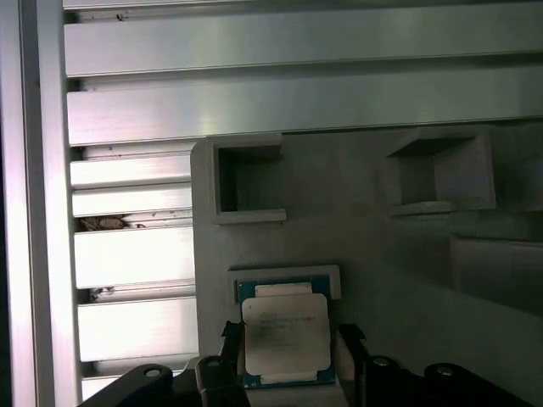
**How far is point (247, 49) from the cpu at (284, 336)?**
roughly 6.2 in

**Is point (247, 49) out past 6 in from the camera? Answer yes or no.**
yes

**How far into the scene is point (69, 209), counting from the camera?**
7.3 in or so.

**So how far away from us is the cpu at (284, 336) in this picture?**
It's about 6.5 in away.

**Point (296, 125) to point (331, 115), how far?**
I get 0.8 in.

**Estimate the distance from the camera to point (296, 125).**
The depth is 7.5 in.

